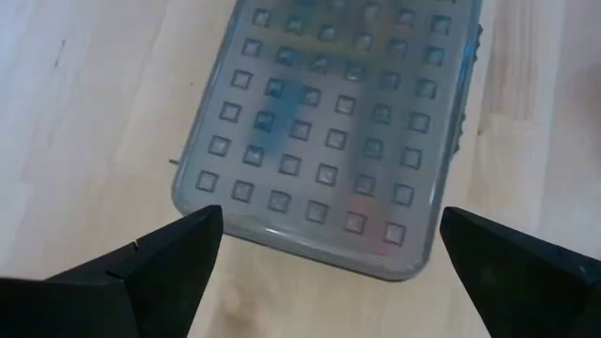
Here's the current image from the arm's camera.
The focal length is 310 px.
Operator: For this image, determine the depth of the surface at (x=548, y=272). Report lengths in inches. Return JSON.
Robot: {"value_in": 2.6}
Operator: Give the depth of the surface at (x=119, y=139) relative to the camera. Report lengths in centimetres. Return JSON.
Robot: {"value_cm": 21.4}
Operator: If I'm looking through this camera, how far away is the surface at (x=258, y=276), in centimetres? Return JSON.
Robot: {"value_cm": 19.9}
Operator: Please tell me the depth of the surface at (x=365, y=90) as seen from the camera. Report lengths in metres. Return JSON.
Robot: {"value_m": 0.160}
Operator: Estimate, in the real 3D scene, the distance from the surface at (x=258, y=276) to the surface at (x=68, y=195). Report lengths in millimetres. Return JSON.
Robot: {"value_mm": 144}
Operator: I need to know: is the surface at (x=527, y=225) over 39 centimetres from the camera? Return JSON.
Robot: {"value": false}
